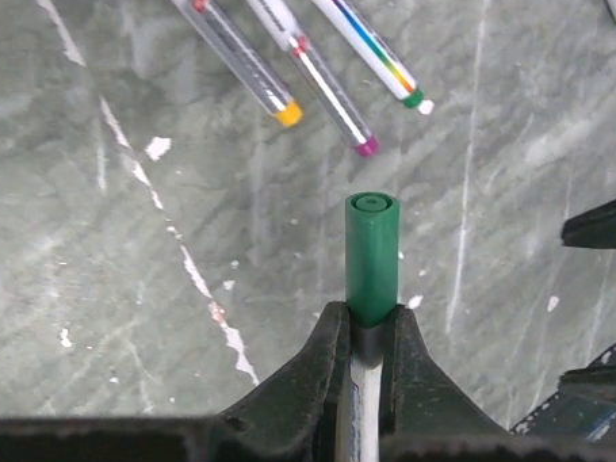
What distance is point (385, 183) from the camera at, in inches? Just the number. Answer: 10.0
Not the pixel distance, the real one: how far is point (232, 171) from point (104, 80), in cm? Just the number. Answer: 5.1
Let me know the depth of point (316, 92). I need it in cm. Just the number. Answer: 22.3
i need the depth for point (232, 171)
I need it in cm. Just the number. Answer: 22.4
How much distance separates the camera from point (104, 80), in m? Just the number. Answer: 0.197
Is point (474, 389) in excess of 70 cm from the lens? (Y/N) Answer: N
